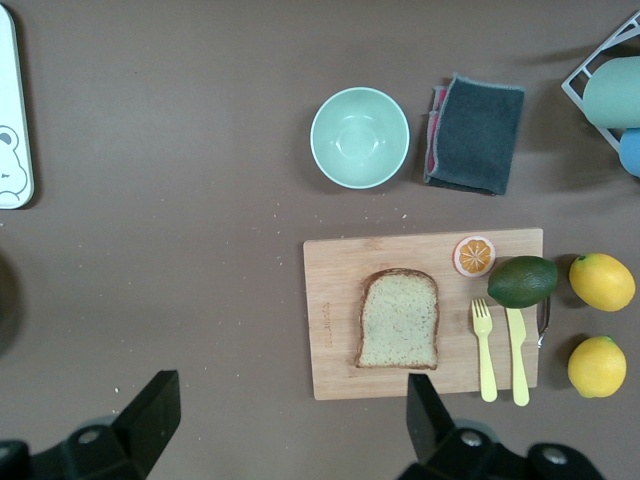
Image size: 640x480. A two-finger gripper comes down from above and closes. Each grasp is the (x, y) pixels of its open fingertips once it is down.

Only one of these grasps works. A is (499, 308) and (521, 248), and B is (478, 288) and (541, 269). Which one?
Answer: A

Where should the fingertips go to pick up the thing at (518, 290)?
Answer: [[495, 305], [544, 253]]

